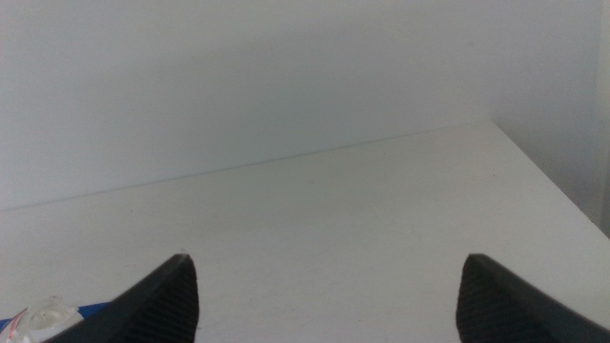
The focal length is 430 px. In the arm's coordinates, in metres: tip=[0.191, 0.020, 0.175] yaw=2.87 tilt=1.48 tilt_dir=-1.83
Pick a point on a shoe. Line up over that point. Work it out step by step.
Shoe: pixel (39, 319)
Where the gripper would land: below the image
Error right in the image ≈ -0.276 m
Error up in the image ≈ 0.195 m
Image right, in the arm's axes = (cos(yaw), sin(yaw)) = (cos(2.87), sin(2.87)) = (-0.963, 0.268)
Image up, in the arm's axes = (-sin(yaw), cos(yaw)) = (-0.268, -0.963)
Move = error right · image right + error up · image up = -0.276 · (-0.963, 0.268) + 0.195 · (-0.268, -0.963) = (0.214, -0.262) m
Goal = tip + move = (0.191, 0.020) + (0.214, -0.262) = (0.405, -0.242) m
Distance to move = √(0.214² + (-0.262)²) = 0.338 m
Lined up to begin with (within 0.02 m)? 0.338 ≥ 0.02, so no
